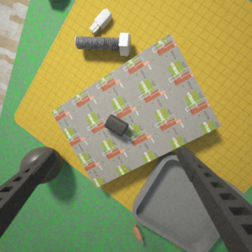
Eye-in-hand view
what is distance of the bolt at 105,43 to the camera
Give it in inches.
9 inches
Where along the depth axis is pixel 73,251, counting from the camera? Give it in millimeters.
305 millimeters
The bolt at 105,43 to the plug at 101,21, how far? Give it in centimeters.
4 centimeters
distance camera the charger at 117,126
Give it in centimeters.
21 centimeters
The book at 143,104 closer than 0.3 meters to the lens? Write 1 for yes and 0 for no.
1
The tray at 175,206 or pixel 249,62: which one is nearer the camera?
Pixel 249,62
